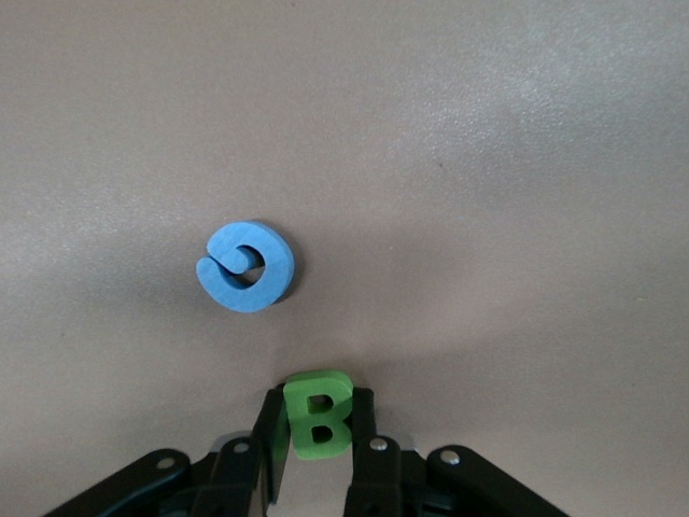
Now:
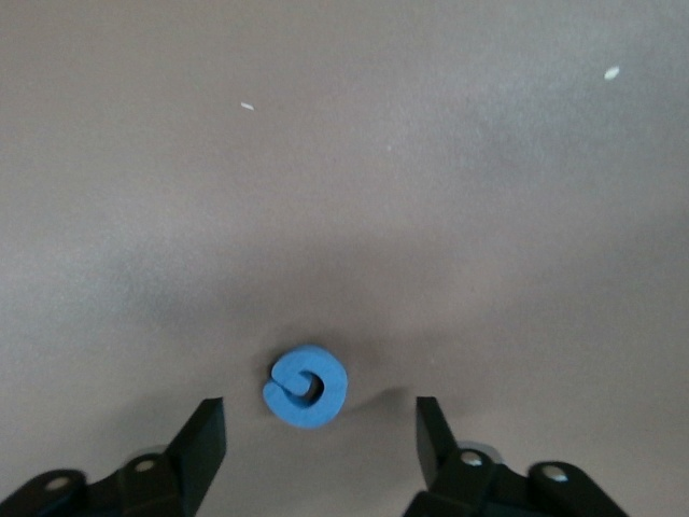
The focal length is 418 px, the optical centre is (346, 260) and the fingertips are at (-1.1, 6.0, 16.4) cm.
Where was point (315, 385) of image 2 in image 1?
[256, 265]
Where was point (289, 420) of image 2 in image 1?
[224, 301]
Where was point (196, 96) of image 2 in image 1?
out of view
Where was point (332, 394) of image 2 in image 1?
[273, 275]
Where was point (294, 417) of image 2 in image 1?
[230, 298]
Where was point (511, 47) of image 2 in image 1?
out of view
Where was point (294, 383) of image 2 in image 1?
[231, 259]
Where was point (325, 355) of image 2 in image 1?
[270, 231]
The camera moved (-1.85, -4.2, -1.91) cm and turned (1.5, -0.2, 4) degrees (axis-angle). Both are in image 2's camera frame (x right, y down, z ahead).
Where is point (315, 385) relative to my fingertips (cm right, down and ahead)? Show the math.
In image 1: (256, 265)
Lens distortion: small
Without the rotation = (256, 265) rotated by (-1.5, 0.2, -4) degrees = (258, 282)
Parallax in y = 282 - 385 = -103 px
Pixels from centre = 282 - 260 = 22 px
Depth = (focal length · move down - pixels from centre · move ahead) / parallax = (418 · (-4.2) - 22 · (-1.91)) / (-103) = (-1755.6 - (-42.02)) / (-103) = -1713.58 / (-103) = 16.6 cm
Right of the camera = (x - centre x) · depth / focal length = (315 - 346) · 16.6 / 418 = -1.2 cm
Down from the camera = (y - centre y) · depth / focal length = (385 - 260) · 16.6 / 418 = 5.0 cm
Offset = (right, down, depth) - fingertips = (-1.2, 5.0, 16.6) - (-1.1, 6.0, 16.4) = (-0.1, -1.0, 0.2) cm
Is that point where the fingertips would close? yes
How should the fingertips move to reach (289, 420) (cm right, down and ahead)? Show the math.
In image 1: (224, 301)
Lens distortion: small
Without the rotation = (224, 301) rotated by (-1.5, 0.2, -4) degrees = (229, 320)
Parallax in y = 320 - 420 = -100 px
Pixels from centre = 320 - 260 = 60 px
Depth = (focal length · move down - pixels from centre · move ahead) / parallax = (418 · (-4.2) - 60 · (-1.91)) / (-100) = (-1755.6 - (-114.6)) / (-100) = -1641 / (-100) = 16.4 cm
Right of the camera = (x - centre x) · depth / focal length = (289 - 346) · 16.4 / 418 = -2.2 cm
Down from the camera = (y - centre y) · depth / focal length = (420 - 260) · 16.4 / 418 = 6.3 cm
Offset = (right, down, depth) - fingertips = (-2.2, 6.3, 16.4) - (-1.1, 6.0, 16.4) = (-1.1, 0.3, 0.0) cm
Is that point where the fingertips would close? yes
